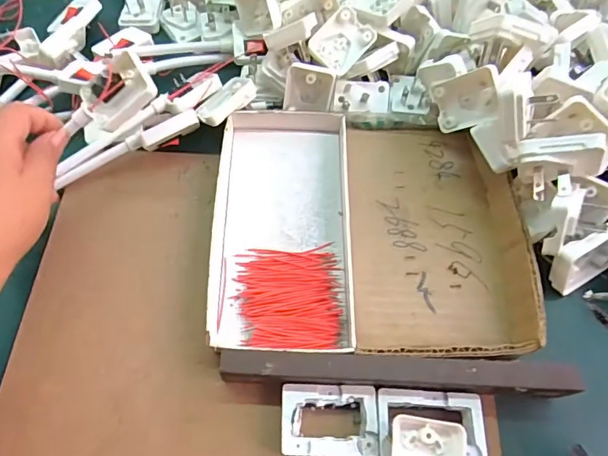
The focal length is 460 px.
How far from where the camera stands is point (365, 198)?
0.35 meters

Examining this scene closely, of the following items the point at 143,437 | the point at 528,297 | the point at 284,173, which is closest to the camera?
the point at 143,437

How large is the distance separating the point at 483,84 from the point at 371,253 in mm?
144

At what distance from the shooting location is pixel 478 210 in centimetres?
35.1

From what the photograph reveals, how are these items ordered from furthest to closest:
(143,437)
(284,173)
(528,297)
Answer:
(284,173), (528,297), (143,437)

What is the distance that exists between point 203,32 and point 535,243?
316mm

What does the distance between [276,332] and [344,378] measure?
0.172ft

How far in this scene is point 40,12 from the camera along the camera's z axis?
43.5 cm

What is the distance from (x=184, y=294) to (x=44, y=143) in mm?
135

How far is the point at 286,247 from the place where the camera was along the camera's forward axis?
13.15 inches

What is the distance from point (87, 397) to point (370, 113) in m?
0.29

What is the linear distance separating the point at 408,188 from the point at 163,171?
191mm

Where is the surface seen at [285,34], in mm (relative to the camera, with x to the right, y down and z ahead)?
(-15, -150, 355)

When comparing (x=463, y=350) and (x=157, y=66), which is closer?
(x=463, y=350)

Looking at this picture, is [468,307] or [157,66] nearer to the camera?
[468,307]

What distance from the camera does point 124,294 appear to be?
0.31 metres

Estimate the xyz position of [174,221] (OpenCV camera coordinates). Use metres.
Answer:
(-0.098, -0.005, 0.340)

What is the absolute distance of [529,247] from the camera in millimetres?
319

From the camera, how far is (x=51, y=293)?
12.15 inches

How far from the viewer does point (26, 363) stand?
0.952 feet

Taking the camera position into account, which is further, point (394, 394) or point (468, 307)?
point (468, 307)

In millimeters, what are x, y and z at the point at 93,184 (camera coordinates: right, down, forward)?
(-162, -33, 342)

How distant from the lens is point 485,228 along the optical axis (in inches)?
13.55
